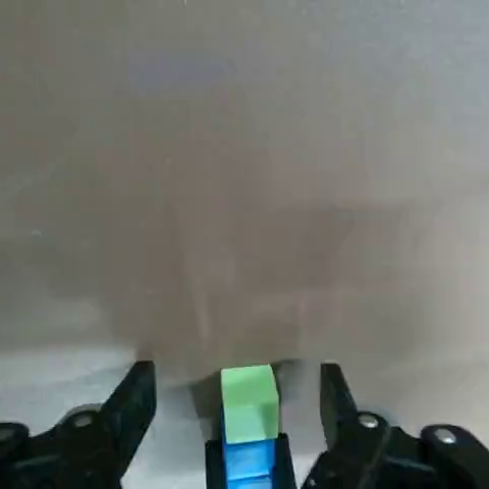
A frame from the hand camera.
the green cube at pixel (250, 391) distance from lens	0.14 m
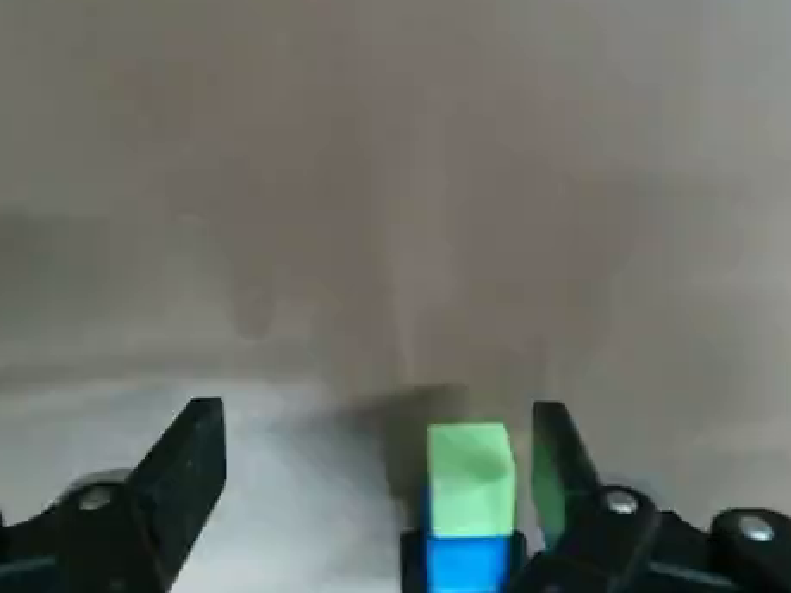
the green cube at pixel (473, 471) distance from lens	0.14 m
